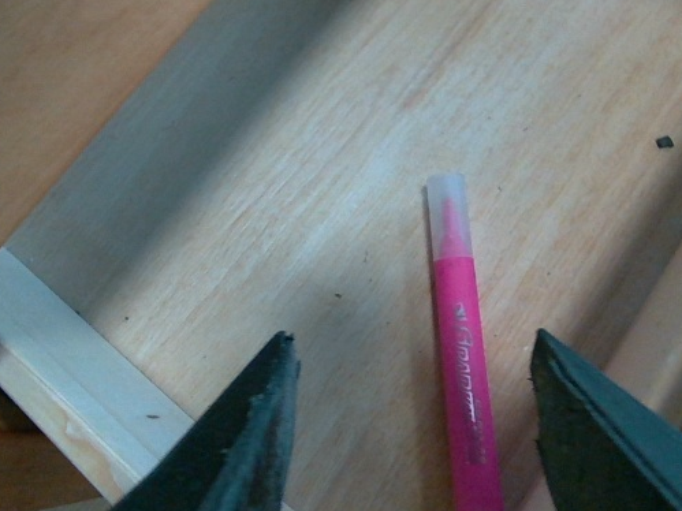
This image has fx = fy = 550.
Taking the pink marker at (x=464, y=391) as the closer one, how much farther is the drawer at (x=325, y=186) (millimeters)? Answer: About 50 millimetres further away.
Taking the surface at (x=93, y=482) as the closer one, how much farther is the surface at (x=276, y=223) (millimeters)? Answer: About 92 millimetres further away.
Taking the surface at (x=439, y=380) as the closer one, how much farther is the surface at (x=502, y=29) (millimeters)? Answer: About 40 millimetres further away.
